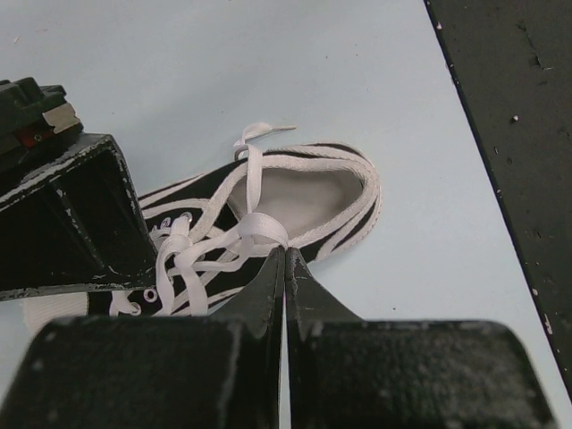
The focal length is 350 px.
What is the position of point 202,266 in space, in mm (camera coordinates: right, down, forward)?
(-45, 26, 180)

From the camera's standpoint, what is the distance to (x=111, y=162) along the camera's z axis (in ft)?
0.41

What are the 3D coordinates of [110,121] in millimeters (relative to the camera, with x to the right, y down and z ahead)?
(-136, -73, 264)

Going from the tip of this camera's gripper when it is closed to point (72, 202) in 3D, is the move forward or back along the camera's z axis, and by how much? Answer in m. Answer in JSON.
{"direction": "back", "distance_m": 0.024}

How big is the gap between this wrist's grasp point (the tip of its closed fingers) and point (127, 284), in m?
0.07

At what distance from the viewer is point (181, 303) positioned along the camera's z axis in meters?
0.19

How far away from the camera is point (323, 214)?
22.5 cm

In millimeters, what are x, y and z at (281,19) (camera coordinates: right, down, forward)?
(-6, -153, 268)

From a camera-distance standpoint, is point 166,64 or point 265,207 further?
point 166,64

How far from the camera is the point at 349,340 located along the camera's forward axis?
0.03m

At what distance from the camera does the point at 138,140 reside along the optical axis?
10.34 inches

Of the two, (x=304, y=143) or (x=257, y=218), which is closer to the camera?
(x=257, y=218)

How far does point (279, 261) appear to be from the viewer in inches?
5.11

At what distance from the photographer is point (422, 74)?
0.26 meters

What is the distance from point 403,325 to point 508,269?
0.27m

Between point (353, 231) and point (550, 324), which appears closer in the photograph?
point (353, 231)

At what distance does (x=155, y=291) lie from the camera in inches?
7.84

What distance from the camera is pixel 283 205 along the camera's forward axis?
0.743ft

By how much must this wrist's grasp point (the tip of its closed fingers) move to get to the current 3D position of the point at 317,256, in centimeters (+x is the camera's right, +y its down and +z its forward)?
(1.8, 0.5, 5.4)

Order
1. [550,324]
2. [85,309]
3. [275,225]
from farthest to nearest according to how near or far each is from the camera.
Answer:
1. [550,324]
2. [85,309]
3. [275,225]

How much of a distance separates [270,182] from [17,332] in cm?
21.9

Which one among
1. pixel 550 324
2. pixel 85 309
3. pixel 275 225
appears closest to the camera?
pixel 275 225

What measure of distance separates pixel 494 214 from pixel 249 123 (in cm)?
19.5

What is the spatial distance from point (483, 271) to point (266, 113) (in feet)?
0.65

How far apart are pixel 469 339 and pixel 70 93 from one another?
0.32 m

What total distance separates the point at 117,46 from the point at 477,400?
0.32 metres

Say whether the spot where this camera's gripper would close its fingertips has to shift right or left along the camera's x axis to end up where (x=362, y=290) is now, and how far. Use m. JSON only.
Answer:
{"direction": "right", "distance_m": 0.056}
